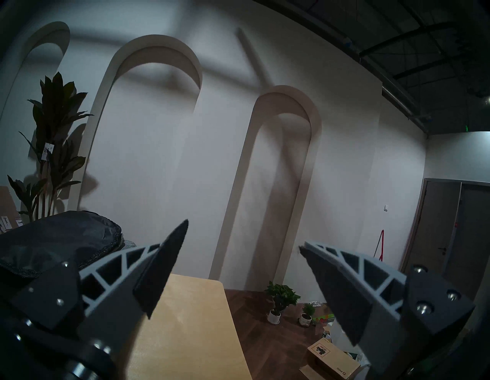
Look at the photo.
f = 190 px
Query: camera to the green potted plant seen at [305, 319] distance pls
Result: 154.9 centimetres
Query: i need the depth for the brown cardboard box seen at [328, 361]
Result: 88.1 centimetres
